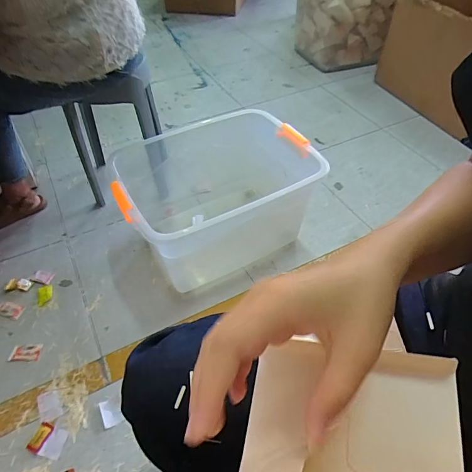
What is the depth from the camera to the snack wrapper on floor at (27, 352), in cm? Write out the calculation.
Edge pixels: (7, 360), (42, 345)
Physical size parallel to the image plane ≈ 9.9 cm
Size in pixels = √((42 - 7)² + (360 - 345)²) = 38 px
Focal length ≈ 360 px
Distance from the camera = focal length × physical size / size in pixels = 360 × 9.9 / 38 = 93.8 cm
